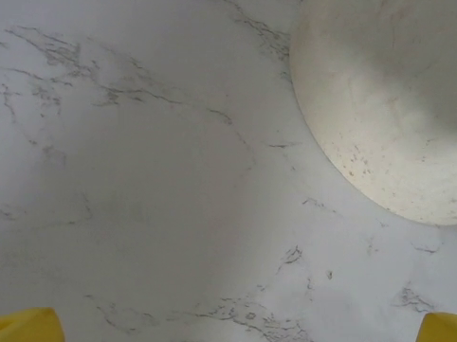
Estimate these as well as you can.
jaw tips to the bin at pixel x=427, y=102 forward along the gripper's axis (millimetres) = 106
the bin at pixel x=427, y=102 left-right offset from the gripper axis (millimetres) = right: 85
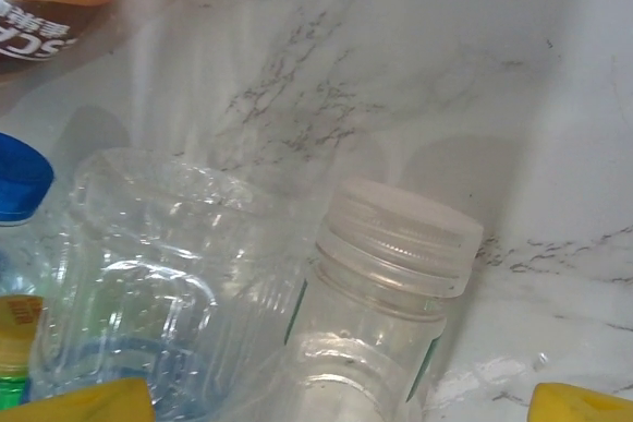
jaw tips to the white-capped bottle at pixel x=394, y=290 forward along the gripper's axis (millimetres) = 50
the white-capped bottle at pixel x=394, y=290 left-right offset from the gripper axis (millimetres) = right: 17
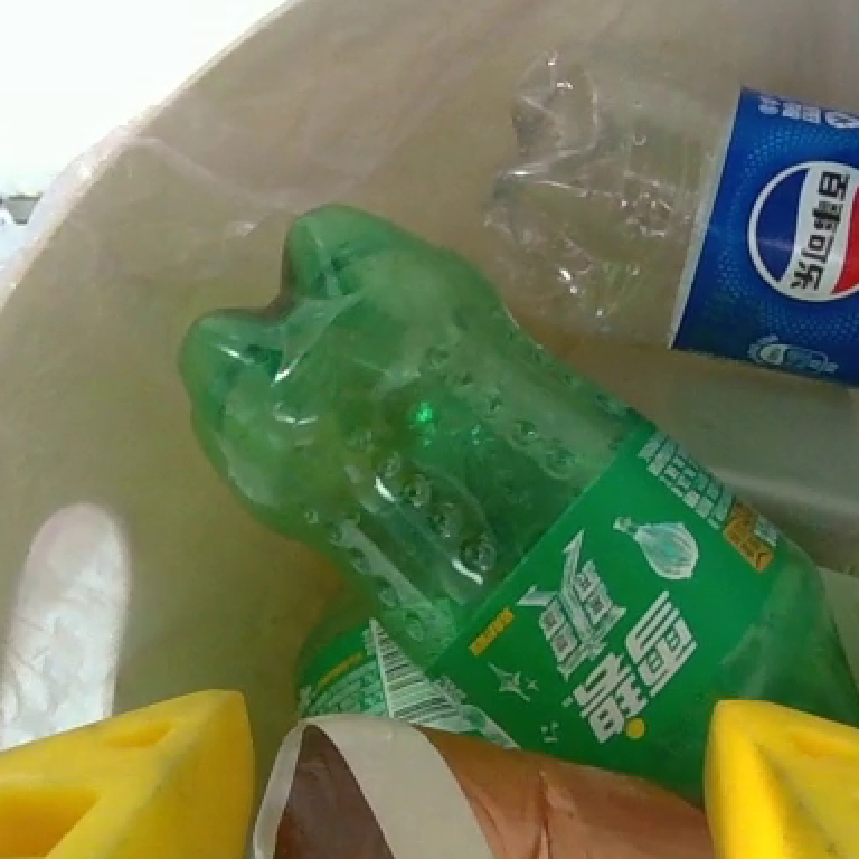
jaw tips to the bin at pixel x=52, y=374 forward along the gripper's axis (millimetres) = 73
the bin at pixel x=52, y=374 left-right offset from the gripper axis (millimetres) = left: 77
